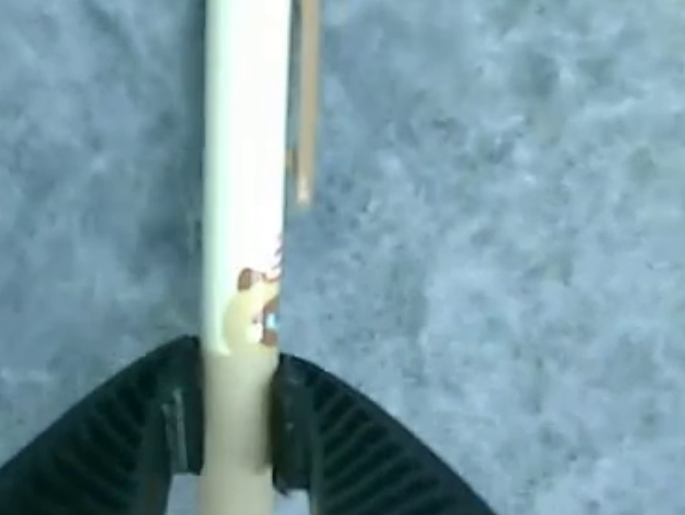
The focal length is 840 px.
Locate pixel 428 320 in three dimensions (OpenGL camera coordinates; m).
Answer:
(0.014, -0.010, -0.135)

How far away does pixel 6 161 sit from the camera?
0.398 ft

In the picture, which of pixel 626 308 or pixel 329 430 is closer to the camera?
pixel 329 430

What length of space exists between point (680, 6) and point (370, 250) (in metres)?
0.055

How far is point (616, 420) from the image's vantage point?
0.146 metres

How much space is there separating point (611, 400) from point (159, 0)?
0.096 meters

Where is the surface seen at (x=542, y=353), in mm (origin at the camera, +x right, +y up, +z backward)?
(32, -15, -139)

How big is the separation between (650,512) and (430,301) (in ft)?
0.191

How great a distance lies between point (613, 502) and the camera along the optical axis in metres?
0.153

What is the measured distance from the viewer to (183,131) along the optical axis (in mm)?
120

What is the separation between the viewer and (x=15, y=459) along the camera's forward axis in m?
0.096

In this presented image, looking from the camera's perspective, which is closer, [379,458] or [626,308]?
[379,458]

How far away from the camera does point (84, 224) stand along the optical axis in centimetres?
12.6

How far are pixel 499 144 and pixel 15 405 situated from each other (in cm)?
9.0

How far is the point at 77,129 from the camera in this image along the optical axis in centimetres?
12.0

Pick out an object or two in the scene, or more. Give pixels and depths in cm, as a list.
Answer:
- cream pen (251, 60): 10.6 cm

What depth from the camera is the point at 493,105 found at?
0.396 ft
